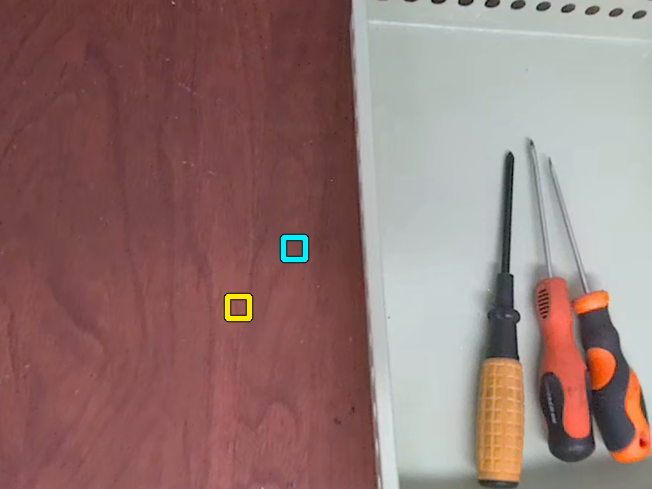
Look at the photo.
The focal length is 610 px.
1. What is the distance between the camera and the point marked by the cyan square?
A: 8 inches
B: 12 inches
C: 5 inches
B
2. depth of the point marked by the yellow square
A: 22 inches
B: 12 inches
B
